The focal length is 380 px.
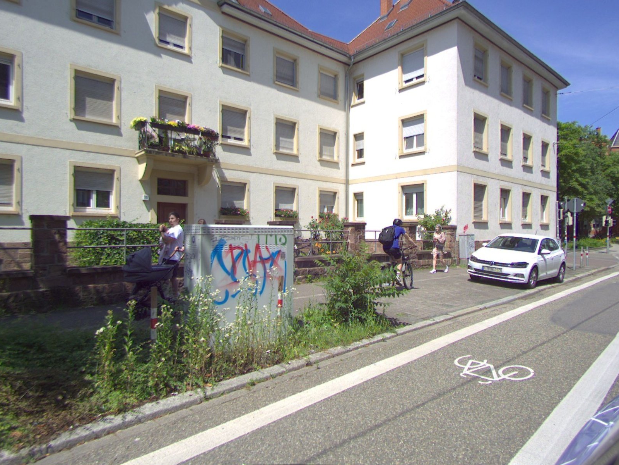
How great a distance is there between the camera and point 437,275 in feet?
41.0

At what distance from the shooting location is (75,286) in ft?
22.2

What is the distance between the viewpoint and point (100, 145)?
40.9 ft

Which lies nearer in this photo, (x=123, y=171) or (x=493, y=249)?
(x=493, y=249)

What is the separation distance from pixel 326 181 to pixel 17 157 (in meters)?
12.6

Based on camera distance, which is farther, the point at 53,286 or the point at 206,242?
the point at 53,286

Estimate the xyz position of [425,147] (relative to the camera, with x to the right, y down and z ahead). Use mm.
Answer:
(5073, -3573, 17067)

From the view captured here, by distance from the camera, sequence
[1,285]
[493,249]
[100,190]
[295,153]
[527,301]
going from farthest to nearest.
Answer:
[295,153], [100,190], [493,249], [527,301], [1,285]

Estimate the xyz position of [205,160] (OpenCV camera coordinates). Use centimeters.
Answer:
(-383, -255, 1395)

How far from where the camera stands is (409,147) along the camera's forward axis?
706 inches

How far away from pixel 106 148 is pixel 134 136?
1.02 meters

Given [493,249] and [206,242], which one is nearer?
[206,242]

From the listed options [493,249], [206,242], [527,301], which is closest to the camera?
[206,242]

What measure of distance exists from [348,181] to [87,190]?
1236 centimetres

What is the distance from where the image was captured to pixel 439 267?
14787mm

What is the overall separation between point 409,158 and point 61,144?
45.1ft

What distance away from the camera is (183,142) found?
13.6m

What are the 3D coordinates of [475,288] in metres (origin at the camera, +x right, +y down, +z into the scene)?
(4.27, 1.39, 10.13)

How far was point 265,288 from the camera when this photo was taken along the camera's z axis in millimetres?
9316

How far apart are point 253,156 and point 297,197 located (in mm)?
2918

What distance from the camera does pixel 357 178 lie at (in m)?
20.0

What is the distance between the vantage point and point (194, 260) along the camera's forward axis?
15.0ft

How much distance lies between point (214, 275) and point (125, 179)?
401 inches
